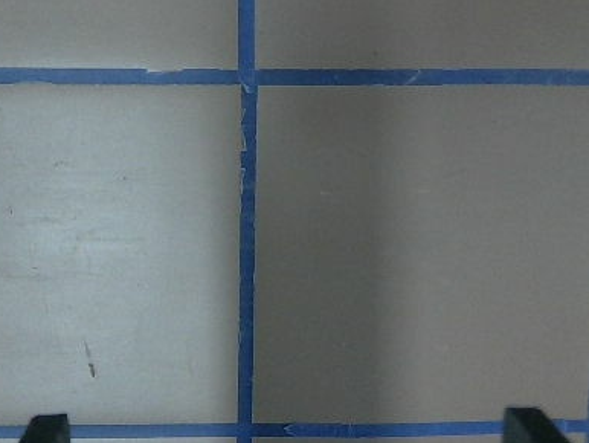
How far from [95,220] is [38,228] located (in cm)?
3.7

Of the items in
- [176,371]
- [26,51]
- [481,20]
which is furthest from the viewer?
[176,371]

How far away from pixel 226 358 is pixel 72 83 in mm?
207

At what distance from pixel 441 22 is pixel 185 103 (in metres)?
0.167

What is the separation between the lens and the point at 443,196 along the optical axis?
18.50 inches

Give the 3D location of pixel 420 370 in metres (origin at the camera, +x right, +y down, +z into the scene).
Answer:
(0.084, 0.100, 0.497)

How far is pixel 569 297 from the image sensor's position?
0.496m

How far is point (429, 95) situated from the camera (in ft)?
1.487

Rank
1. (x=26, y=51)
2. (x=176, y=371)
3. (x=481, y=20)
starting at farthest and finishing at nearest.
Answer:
(x=176, y=371)
(x=481, y=20)
(x=26, y=51)

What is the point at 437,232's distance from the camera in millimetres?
476

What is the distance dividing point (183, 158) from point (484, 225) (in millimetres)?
201

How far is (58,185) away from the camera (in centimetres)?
44.0

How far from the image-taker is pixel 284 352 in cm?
48.4

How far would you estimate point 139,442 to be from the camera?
487mm

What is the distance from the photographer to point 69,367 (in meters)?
0.469

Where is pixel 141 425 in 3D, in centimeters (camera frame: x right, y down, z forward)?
(-10.5, 13.9, 48.5)

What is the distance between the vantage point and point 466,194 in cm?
47.1

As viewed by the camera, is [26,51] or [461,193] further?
[461,193]

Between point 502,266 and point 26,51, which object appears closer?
point 26,51

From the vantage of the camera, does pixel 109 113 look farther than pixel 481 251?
No

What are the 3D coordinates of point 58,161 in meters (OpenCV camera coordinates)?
(-0.149, -0.038, 0.436)

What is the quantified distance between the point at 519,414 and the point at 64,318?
0.371 metres

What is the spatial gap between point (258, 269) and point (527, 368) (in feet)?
0.644
